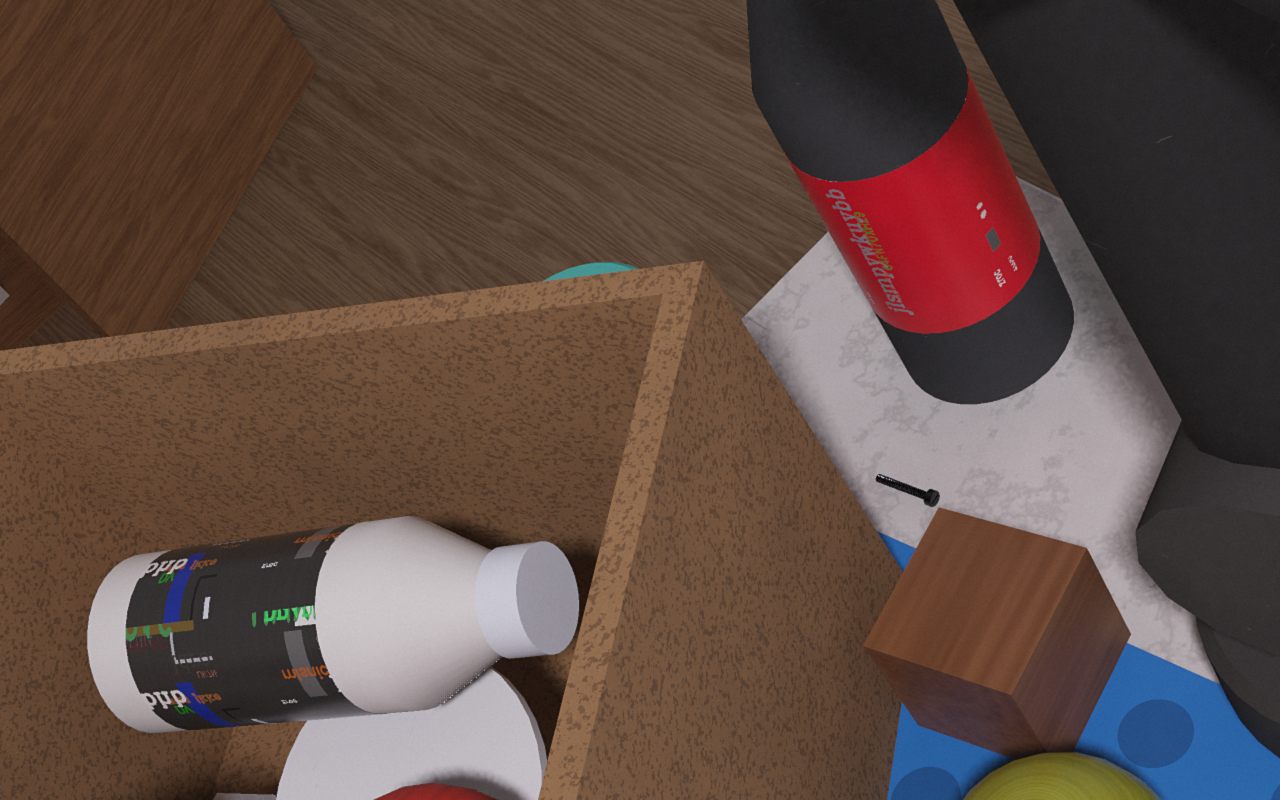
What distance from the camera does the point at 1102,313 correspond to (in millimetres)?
705

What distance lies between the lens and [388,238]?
2083 millimetres

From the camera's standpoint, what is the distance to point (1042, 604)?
0.587 meters

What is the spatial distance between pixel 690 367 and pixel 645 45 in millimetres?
1591

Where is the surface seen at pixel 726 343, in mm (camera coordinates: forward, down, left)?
(555, -15, -23)

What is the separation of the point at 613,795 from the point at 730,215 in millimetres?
1440

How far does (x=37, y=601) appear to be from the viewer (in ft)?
2.210

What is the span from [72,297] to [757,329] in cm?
140.8

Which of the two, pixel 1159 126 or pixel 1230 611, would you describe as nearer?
pixel 1159 126

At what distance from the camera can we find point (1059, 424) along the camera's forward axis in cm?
68.6

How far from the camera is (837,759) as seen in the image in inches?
23.52

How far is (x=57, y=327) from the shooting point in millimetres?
2233

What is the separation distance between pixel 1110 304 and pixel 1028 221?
0.054 m

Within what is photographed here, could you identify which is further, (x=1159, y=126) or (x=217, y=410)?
(x=217, y=410)

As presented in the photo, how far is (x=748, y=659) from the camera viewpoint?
0.550 metres

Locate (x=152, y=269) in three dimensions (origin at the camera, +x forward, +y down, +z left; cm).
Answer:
(212.8, -13.1, 48.9)

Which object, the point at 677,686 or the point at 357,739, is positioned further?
the point at 357,739
